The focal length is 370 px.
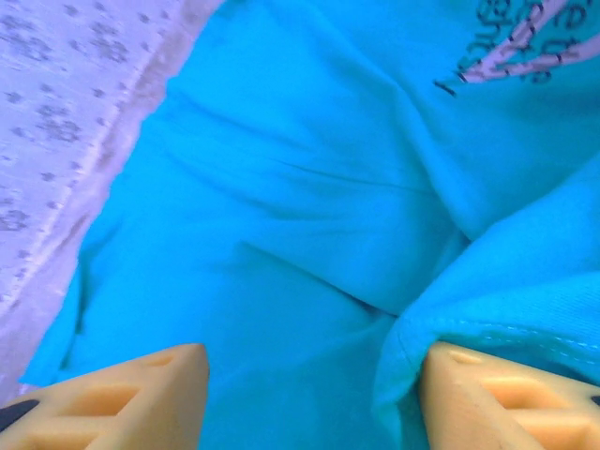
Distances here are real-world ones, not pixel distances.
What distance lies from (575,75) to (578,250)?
0.146 metres

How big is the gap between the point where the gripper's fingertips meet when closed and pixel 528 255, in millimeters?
63

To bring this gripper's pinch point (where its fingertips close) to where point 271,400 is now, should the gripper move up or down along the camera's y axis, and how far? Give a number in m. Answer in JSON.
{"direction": "down", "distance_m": 0.059}

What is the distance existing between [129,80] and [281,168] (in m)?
0.314

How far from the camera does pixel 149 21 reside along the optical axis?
0.470m

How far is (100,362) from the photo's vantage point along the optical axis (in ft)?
0.886

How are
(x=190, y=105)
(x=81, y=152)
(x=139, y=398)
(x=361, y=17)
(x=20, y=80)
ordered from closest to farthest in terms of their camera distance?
(x=139, y=398)
(x=361, y=17)
(x=190, y=105)
(x=20, y=80)
(x=81, y=152)

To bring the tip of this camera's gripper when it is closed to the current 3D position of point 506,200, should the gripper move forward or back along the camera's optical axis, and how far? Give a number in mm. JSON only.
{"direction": "forward", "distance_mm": 77}

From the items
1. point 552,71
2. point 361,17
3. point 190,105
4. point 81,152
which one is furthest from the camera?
point 81,152

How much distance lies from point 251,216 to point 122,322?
131mm

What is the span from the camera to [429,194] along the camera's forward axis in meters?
0.196

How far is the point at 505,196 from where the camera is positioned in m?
0.172

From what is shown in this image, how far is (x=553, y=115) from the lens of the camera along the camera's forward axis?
0.185 m

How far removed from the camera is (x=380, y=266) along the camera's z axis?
0.190 metres

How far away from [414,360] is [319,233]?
134mm

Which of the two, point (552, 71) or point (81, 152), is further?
point (81, 152)

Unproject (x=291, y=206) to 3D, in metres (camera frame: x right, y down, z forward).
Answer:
(-0.009, -0.012, 0.236)

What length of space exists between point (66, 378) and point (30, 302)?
127 mm

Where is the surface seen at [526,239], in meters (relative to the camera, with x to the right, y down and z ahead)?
(0.060, 0.004, 0.098)

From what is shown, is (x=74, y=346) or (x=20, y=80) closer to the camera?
(x=74, y=346)

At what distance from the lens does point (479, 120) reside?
20.1 centimetres

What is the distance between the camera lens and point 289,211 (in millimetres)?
235

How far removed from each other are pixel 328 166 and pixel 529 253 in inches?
6.13

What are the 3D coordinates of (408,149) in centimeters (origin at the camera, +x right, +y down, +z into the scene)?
(6.0, -4.4, 21.3)

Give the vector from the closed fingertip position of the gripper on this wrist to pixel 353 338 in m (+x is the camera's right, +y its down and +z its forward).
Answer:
(0.023, 0.021, 0.090)

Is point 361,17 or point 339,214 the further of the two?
point 361,17

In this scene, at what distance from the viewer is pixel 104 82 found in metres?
0.443
